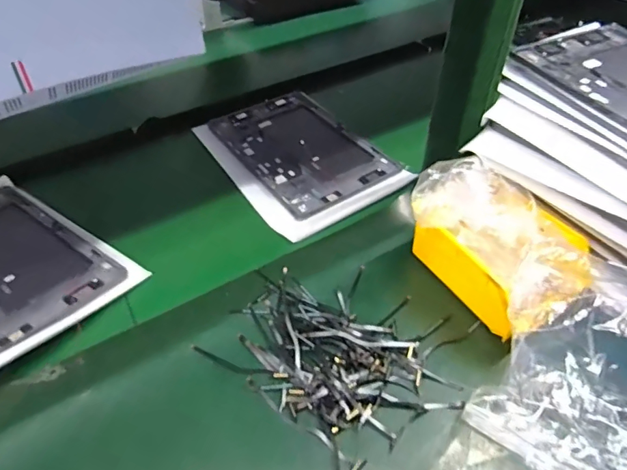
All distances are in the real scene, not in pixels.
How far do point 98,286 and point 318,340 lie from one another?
22.6cm

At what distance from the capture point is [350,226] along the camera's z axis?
525 mm

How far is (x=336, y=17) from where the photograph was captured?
40.00 inches

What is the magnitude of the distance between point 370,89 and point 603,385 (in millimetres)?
536

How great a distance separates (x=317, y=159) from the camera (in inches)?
24.28

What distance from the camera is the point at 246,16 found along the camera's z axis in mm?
971

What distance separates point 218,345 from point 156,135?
1.219ft

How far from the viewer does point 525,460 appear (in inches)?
14.16

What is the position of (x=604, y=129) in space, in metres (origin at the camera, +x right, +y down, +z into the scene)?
(0.261, -0.096, 0.413)

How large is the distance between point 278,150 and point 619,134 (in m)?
0.393

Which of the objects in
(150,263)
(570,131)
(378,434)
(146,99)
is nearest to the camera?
(378,434)

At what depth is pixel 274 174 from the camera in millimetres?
596

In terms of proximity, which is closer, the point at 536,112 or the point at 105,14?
the point at 536,112

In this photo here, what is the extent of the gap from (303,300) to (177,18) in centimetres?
42.6

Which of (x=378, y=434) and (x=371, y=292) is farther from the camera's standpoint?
(x=371, y=292)

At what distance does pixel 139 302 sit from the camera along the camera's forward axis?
46.2 cm

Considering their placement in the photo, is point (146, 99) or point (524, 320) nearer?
point (524, 320)

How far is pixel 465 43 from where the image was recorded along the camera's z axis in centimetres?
40.6

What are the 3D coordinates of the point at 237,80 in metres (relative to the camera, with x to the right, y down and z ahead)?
(-0.169, -0.343, 0.969)

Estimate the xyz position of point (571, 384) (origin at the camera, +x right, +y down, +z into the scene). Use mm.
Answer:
(206, 117, 393)

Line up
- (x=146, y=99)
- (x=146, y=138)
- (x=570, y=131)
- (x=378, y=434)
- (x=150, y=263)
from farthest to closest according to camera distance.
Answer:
1. (x=146, y=99)
2. (x=146, y=138)
3. (x=150, y=263)
4. (x=570, y=131)
5. (x=378, y=434)

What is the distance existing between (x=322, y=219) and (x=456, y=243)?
0.535 feet

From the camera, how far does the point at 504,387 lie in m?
0.390
